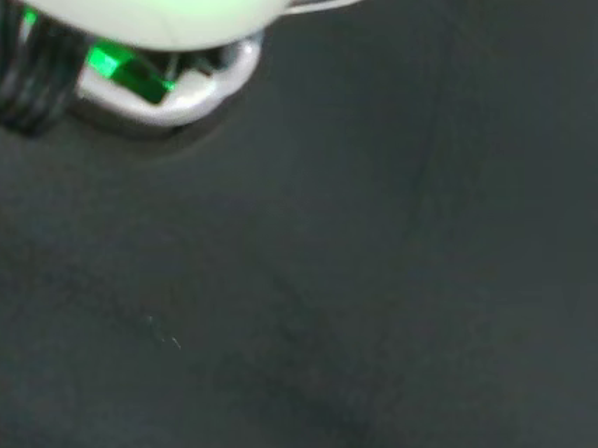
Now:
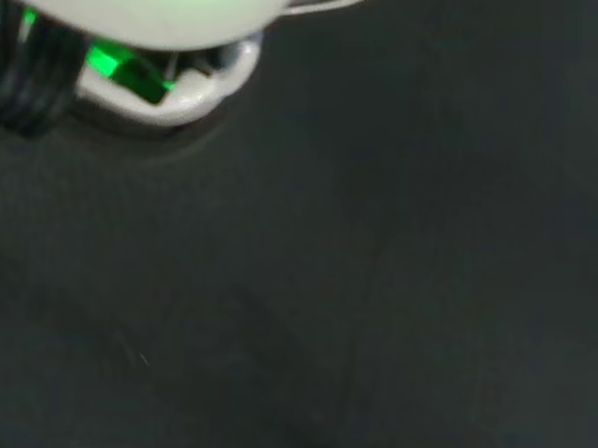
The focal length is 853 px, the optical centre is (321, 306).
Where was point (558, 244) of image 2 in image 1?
[593, 221]
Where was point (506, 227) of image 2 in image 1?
[539, 205]
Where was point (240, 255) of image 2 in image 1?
[268, 238]
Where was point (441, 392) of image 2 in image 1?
[478, 372]
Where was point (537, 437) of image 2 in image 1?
[578, 416]
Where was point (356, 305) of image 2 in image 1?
[387, 286]
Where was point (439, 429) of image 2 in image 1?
[476, 409]
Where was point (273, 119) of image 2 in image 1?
[298, 102]
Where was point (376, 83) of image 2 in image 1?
[401, 63]
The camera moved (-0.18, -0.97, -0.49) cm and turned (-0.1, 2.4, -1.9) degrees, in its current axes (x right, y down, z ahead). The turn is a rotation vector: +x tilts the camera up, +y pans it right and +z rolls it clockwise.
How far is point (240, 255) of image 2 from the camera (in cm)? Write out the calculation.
Match in image 1: (268, 238)
Lens distortion: small
With the camera's turn undone = (268, 238) rotated by (0.1, -2.4, 1.9) degrees = (234, 234)
Shift in y = 234 − 255 = -21 px
Pixels from centre = 234 − 306 = -72 px
Depth = (focal length × move down − pixels from centre × move ahead) / shift = (853 × (-0.97) − (-72) × (-0.49)) / (-21) = (-827.41 − 35.28) / (-21) = -862.69 / (-21) = 41.1 cm
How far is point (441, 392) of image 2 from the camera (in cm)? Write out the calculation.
Match in image 1: (478, 372)
Lens distortion: small
With the camera's turn undone = (478, 372) rotated by (0.1, -2.4, 1.9) degrees = (439, 375)
Shift in y = 375 − 392 = -17 px
Pixels from centre = 375 − 306 = 69 px
Depth = (focal length × move down − pixels from centre × move ahead) / shift = (853 × (-0.97) − 69 × (-0.49)) / (-17) = (-827.41 − (-33.81)) / (-17) = -793.6 / (-17) = 46.7 cm
